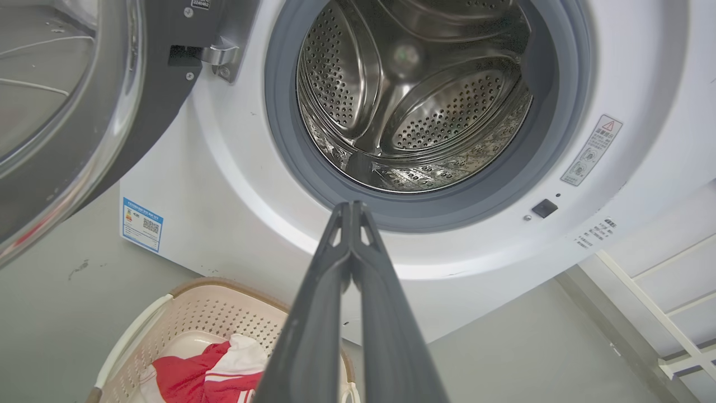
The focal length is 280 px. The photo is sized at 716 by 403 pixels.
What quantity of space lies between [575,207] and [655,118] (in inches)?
4.83

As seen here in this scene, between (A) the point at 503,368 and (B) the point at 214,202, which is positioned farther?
(A) the point at 503,368

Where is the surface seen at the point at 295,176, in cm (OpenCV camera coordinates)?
(-8.1, -2.6, 37.2)

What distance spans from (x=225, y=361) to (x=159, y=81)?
40.0 cm

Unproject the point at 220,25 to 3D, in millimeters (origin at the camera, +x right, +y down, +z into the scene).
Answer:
(-137, -172, 273)

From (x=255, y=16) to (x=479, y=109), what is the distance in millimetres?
579

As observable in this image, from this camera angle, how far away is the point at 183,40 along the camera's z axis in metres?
0.23

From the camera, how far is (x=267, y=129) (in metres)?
0.34

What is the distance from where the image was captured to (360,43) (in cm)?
61.1

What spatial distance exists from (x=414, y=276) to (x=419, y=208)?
110 millimetres

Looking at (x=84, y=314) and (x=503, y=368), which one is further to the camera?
(x=503, y=368)

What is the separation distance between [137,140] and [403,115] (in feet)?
1.88

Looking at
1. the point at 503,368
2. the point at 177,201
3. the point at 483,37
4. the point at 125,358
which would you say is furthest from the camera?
the point at 503,368

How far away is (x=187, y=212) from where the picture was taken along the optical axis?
16.61 inches

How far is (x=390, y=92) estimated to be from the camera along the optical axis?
0.67 metres

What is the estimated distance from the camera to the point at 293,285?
48.6cm

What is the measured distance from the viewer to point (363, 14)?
1.883ft

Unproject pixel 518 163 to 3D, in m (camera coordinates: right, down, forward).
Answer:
(0.198, -0.038, 0.332)

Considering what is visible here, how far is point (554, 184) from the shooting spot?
0.33 meters

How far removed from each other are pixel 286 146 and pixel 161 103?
0.452ft

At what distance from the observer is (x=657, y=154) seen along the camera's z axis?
0.27 m

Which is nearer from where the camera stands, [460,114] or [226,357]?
[226,357]

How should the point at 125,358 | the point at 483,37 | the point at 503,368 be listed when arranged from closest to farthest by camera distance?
the point at 125,358, the point at 483,37, the point at 503,368
